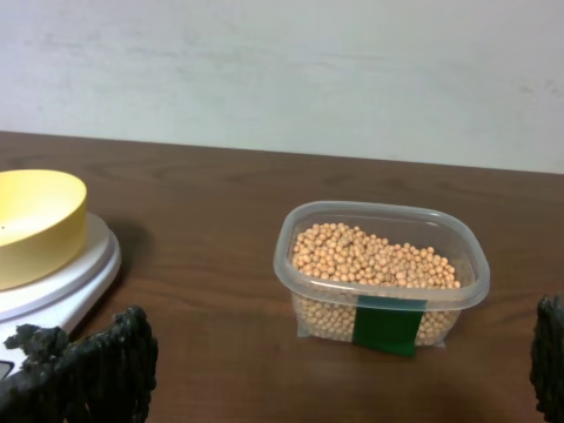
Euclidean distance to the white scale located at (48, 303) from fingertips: 28 centimetres.
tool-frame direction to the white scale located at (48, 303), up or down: Down.
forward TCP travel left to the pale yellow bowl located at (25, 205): 23 centimetres.
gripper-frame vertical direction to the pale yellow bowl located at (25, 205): Down.
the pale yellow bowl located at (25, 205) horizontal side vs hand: Left.
